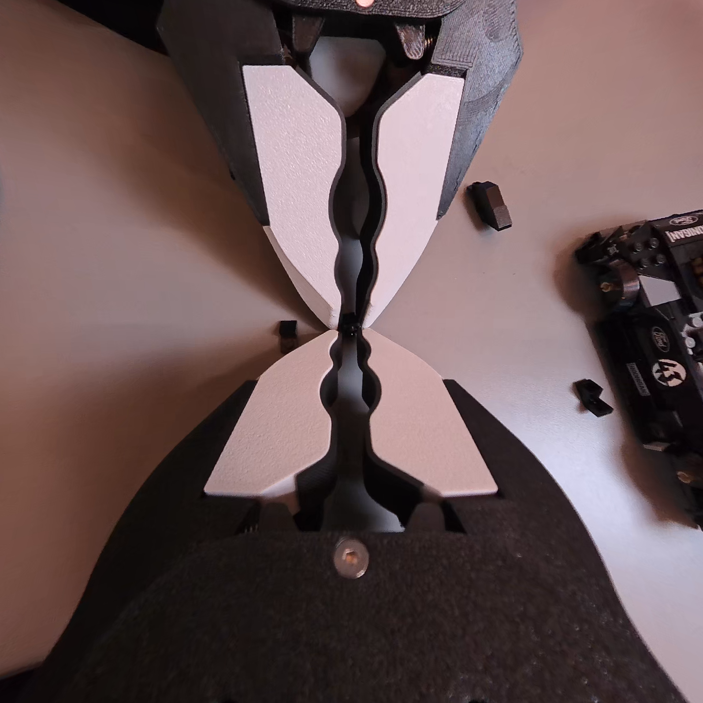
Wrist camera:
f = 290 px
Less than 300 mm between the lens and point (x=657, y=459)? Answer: Yes
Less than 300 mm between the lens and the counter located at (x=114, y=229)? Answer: Yes
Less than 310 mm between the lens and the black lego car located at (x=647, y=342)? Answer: Yes
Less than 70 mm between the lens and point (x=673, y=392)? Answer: No
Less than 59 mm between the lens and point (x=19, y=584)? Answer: No
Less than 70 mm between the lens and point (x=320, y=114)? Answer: No
